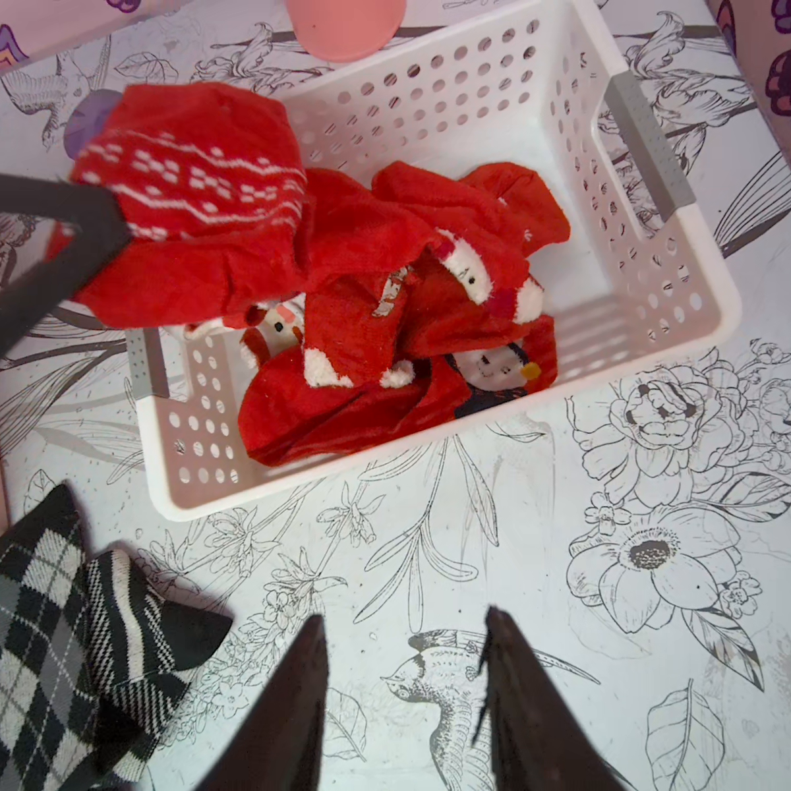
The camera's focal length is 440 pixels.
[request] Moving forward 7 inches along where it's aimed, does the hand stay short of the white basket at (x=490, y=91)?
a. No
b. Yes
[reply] b
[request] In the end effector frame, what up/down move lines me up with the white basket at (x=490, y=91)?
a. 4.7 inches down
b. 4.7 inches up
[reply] b
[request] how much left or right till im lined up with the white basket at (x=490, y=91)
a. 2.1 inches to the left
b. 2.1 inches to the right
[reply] b
